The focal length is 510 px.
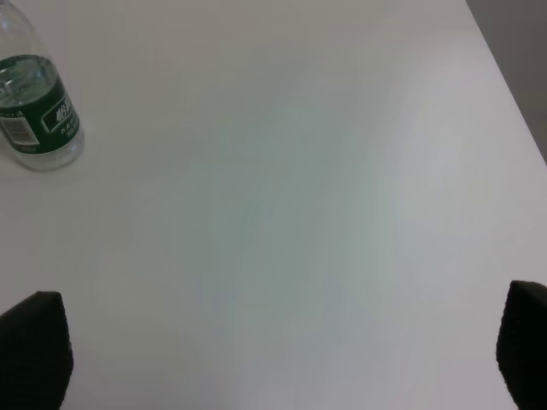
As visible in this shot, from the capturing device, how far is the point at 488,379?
1.087 feet

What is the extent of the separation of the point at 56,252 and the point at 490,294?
1.042ft

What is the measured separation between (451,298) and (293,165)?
0.166 m

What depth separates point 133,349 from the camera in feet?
1.128

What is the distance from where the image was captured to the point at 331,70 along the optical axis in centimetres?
51.7

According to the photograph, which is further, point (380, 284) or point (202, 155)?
point (202, 155)

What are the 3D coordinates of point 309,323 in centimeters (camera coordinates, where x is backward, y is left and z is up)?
(-35.5, -2.6, -7.9)

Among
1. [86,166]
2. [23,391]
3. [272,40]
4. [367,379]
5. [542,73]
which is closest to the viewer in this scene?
[23,391]

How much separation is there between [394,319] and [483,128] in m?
0.213

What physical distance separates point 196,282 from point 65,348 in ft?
0.844

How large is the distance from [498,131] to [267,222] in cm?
22.8

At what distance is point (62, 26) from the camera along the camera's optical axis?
0.564m

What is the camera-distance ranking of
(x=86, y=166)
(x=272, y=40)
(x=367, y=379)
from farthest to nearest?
1. (x=272, y=40)
2. (x=86, y=166)
3. (x=367, y=379)

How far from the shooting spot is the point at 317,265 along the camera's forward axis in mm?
382

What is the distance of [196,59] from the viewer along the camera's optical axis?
0.529m

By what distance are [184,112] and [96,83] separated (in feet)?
0.323

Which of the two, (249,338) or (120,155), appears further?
(120,155)

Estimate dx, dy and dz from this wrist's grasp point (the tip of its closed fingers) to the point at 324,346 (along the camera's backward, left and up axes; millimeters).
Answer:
(-225, -31, -62)

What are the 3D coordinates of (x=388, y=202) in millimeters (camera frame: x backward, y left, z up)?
(-417, -94, 4)

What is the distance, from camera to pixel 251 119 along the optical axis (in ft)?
1.560

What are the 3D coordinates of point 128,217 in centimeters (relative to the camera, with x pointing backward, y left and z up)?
(-40.9, 11.3, -0.7)

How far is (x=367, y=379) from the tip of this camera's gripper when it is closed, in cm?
23.3

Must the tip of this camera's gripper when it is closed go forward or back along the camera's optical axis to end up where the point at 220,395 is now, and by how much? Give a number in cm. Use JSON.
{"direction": "forward", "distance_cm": 20.6}

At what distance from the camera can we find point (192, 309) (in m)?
0.361

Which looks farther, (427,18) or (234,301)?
(427,18)

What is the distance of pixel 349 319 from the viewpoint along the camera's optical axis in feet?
1.170

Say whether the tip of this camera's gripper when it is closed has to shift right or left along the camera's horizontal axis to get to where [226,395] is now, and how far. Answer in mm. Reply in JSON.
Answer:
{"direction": "left", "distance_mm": 33}
